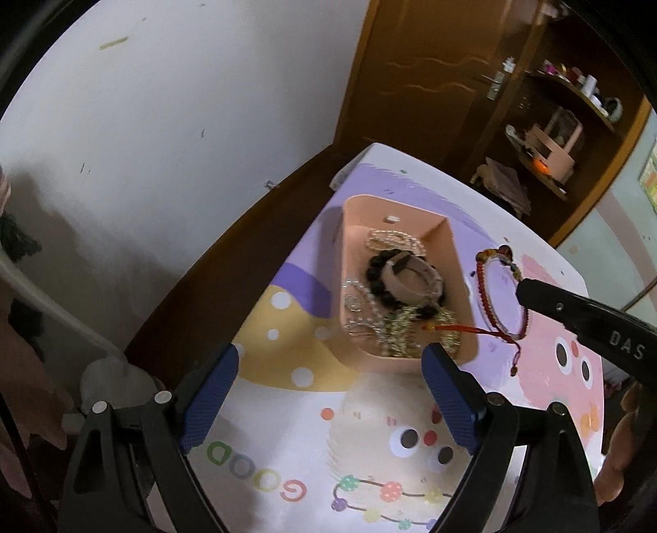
From the lens, pixel (383, 168) is about 0.40 metres away.
Between pixel (406, 165) and the shallow pink plastic tray @ (448, 273), the greater distance from the camera belongs to pixel (406, 165).
In this image, the depth of pixel (260, 166) is roughly 0.98 metres.
A straight line from the shallow pink plastic tray @ (448, 273) to pixel (265, 471) would be 0.26 metres long.
The distance between the lens and pixel (396, 323) is 0.22 metres.
Pixel (265, 471) sits 0.15 metres from the camera.
Measured from the camera, pixel (186, 203) is 0.69 metres away.
Measured from the camera, pixel (435, 126) is 1.21 metres away.
